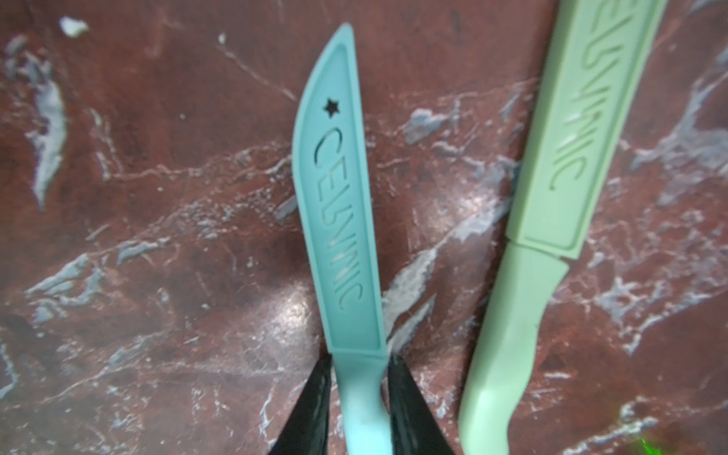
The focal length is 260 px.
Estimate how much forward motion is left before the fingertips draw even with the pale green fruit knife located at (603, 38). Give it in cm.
0.7 cm

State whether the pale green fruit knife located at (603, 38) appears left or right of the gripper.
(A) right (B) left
(A)

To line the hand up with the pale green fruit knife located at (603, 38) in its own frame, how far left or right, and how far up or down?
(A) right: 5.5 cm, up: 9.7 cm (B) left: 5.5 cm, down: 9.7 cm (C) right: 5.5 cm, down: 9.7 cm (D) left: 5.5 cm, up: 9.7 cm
(A)

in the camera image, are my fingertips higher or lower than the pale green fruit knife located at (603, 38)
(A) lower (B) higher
(A)

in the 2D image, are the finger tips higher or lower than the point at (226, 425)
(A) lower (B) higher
(B)

